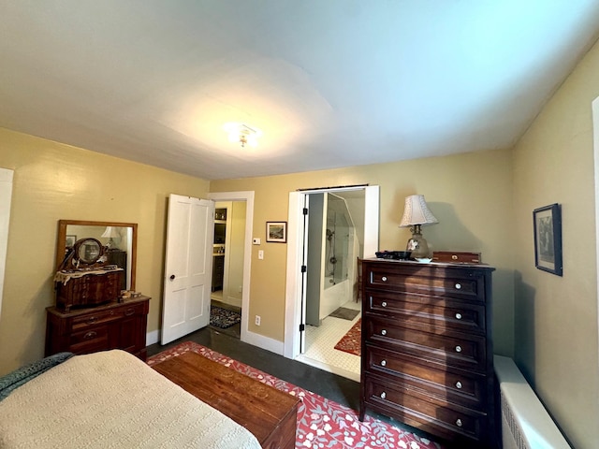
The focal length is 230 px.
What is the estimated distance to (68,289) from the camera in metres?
2.20

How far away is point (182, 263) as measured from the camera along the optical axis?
132 inches

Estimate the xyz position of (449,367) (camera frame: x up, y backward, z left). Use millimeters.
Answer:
(-1034, -1686, -1088)

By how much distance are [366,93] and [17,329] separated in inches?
139

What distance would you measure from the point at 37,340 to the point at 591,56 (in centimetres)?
435

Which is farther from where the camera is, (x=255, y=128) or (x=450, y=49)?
(x=255, y=128)

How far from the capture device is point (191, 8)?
865 mm

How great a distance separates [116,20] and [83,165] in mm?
2268

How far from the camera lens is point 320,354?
3055 mm

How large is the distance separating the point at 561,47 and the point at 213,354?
3.78 meters

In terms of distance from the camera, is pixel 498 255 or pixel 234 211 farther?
pixel 234 211

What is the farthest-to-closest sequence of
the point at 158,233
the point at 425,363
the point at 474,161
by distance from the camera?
the point at 158,233, the point at 474,161, the point at 425,363

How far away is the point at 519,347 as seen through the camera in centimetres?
183

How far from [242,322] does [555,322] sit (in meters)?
3.18

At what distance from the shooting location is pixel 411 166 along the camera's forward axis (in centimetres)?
243

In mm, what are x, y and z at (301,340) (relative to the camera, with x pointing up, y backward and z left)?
(-1538, -3070, -31)

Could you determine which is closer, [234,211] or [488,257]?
[488,257]

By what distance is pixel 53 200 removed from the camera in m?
2.33

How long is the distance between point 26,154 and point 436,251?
3904mm

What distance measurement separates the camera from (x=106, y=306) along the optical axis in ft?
7.86

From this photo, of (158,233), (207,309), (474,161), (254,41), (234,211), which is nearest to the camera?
(254,41)

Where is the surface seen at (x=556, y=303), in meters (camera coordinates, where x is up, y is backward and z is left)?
(-0.43, -1.27, -1.40)

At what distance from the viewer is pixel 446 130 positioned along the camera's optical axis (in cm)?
177
